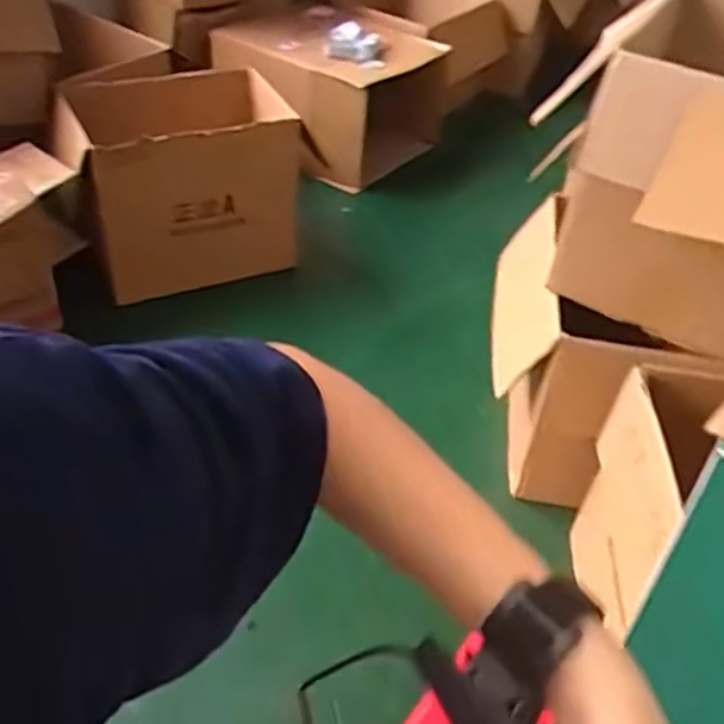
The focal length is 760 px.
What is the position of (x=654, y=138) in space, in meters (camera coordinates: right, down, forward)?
(0.396, -0.302, 1.035)

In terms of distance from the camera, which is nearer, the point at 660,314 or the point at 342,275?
the point at 660,314

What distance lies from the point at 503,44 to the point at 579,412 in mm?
1654

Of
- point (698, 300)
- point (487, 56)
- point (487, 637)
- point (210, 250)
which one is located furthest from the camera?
point (487, 56)

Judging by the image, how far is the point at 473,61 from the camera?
2.323 metres

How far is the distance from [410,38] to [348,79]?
0.223 meters

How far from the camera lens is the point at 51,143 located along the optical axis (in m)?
1.579

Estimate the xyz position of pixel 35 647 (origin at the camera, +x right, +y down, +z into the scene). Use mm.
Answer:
(-113, 99, 265)

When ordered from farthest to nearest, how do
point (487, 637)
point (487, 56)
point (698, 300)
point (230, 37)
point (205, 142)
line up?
point (487, 56)
point (230, 37)
point (205, 142)
point (698, 300)
point (487, 637)

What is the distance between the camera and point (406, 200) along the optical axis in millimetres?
2052

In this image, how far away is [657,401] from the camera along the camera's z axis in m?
1.169

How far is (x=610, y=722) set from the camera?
12.21 inches

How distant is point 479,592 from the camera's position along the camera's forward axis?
1.219ft

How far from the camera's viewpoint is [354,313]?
1.773 m

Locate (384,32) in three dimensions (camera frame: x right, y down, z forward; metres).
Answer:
(0.063, -0.941, 2.184)

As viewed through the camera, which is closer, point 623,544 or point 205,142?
point 623,544

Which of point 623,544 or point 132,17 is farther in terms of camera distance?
point 132,17

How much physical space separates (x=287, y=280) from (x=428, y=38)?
931mm

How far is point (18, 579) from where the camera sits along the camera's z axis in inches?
9.95

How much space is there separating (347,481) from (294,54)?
6.505 ft

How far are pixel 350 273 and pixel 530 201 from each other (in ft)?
1.492

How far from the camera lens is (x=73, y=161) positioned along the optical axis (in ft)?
5.045

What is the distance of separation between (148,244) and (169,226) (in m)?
0.067
